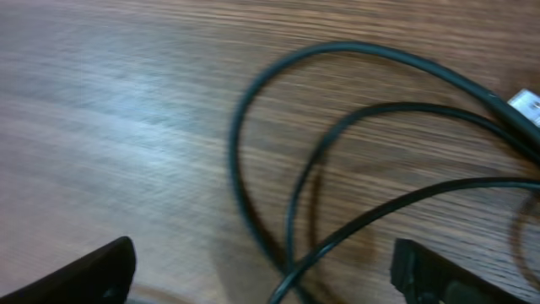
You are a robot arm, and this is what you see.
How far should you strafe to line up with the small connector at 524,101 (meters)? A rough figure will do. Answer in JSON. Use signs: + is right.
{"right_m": 0.10}
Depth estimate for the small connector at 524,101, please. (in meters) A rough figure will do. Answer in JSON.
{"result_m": 0.11}
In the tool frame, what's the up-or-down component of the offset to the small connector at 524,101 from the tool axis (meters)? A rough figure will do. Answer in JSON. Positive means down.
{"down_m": -0.04}
